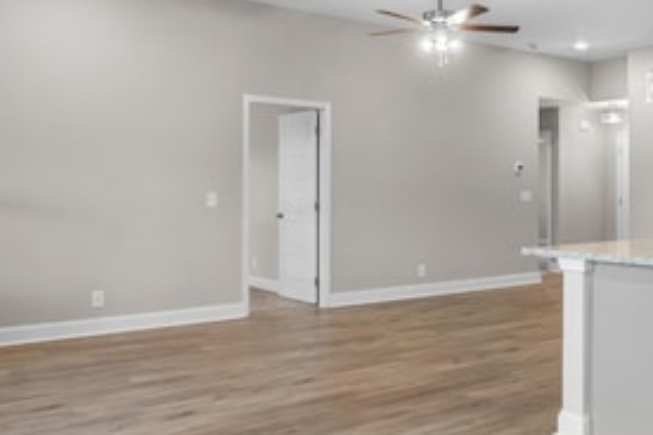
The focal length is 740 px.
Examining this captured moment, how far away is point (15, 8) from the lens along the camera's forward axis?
617cm

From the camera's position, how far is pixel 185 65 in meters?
6.80

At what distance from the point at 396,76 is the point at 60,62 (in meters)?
3.22

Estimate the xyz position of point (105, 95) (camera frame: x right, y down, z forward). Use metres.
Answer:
(-1.73, -0.98, 6.48)

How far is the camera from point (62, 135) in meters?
6.34

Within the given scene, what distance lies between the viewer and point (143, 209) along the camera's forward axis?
6650 mm

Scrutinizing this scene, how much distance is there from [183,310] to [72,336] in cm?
90

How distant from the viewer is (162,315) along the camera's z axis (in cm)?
671

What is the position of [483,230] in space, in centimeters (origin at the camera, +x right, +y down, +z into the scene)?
(187, 15, 857)

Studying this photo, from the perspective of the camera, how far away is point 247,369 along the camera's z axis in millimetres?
5061

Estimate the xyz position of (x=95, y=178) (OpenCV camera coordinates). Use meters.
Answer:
(-1.80, -0.31, 6.45)

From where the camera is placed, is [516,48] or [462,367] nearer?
[462,367]

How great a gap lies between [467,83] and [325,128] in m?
1.95

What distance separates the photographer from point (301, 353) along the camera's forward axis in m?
5.53

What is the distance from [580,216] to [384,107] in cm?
396

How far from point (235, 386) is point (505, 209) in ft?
16.4

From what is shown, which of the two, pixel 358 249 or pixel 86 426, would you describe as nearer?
pixel 86 426

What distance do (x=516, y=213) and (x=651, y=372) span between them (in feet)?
19.6

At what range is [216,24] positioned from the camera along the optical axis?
693 cm

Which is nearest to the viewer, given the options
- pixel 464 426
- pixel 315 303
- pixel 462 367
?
pixel 464 426

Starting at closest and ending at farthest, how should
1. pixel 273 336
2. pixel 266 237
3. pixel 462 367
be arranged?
1. pixel 462 367
2. pixel 273 336
3. pixel 266 237

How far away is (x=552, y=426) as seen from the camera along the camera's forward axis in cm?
355

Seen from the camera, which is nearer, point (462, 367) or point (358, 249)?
point (462, 367)
